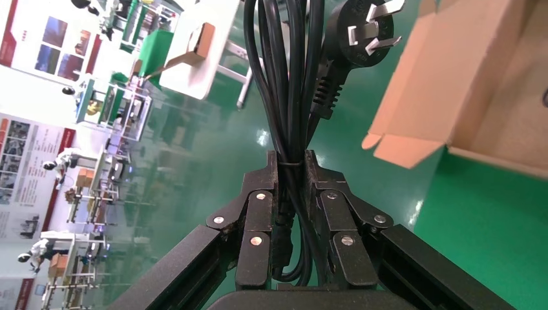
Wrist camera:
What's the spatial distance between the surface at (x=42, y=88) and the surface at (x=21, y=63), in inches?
19.5
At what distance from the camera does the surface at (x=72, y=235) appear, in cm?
505.9
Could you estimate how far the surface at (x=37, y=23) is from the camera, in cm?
487.6
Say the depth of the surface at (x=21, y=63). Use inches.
191.5
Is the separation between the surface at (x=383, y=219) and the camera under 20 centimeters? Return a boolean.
True
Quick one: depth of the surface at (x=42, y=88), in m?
5.013
